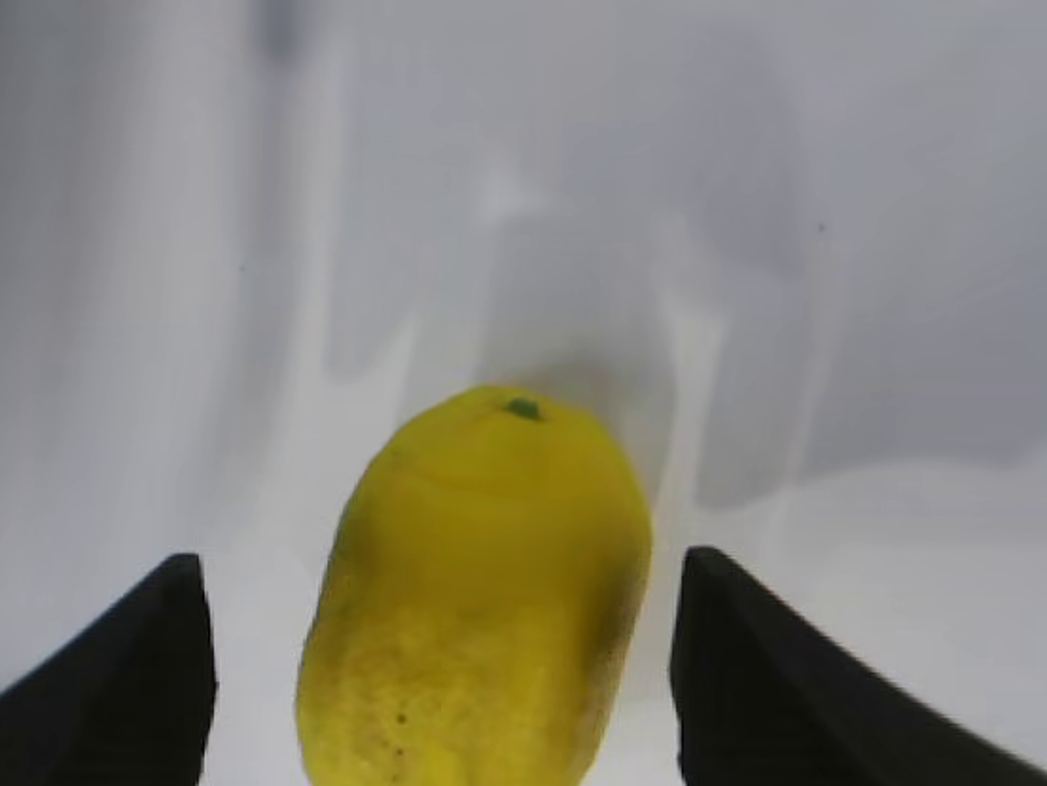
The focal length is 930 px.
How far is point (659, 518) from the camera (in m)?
0.147
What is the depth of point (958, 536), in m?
0.132
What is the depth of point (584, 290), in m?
0.144
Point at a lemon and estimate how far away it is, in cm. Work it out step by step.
Pixel: (476, 622)
Endpoints: (325, 580), (621, 665)
Span in the image = sqrt((621 - 325)**2 + (665 - 580)**2) = 308 px
Actual span ~ 4.1 cm
Depth = focal length * actual span / span in the image = 930 * 4.1 / 308 = 12.4 cm
